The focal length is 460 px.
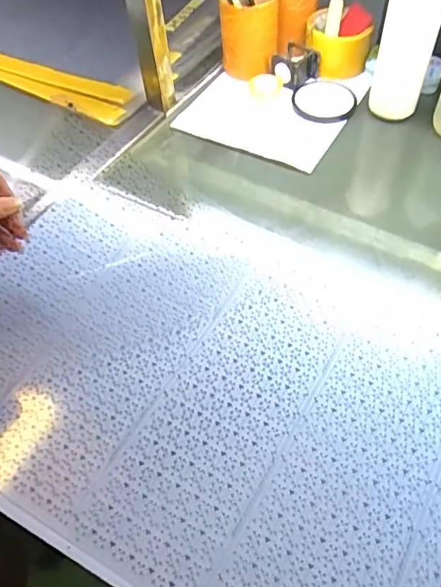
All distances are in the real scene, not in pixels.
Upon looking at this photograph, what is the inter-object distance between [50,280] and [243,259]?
0.198 m

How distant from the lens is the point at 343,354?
437mm

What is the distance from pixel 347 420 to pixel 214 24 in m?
0.726

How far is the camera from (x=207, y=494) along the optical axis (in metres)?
0.369

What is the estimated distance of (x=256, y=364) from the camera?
43.7 centimetres

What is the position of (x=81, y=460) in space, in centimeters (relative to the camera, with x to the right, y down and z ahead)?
(-11.8, 14.3, 39.4)

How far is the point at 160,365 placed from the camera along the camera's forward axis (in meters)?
0.446

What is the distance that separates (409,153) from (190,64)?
0.368 meters

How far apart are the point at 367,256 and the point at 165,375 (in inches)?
10.23

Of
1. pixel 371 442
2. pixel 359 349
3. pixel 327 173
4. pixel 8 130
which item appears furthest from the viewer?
pixel 8 130

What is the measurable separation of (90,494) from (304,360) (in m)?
0.222

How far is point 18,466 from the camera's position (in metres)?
0.396

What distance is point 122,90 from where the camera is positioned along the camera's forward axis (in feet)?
2.313

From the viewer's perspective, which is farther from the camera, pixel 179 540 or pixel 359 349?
pixel 359 349

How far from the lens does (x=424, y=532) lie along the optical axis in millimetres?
336

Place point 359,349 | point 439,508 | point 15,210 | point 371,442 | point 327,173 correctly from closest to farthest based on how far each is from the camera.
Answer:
1. point 439,508
2. point 371,442
3. point 359,349
4. point 15,210
5. point 327,173

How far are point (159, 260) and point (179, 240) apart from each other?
3.0 centimetres

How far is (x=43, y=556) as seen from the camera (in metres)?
0.525

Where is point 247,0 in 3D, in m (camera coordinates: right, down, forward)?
(0.038, -0.387, 0.656)

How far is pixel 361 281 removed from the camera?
49.2 cm

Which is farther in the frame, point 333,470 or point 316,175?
point 316,175

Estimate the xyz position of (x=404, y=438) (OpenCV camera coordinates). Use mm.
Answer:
(161, 126, 383)

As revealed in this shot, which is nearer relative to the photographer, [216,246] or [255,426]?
[255,426]
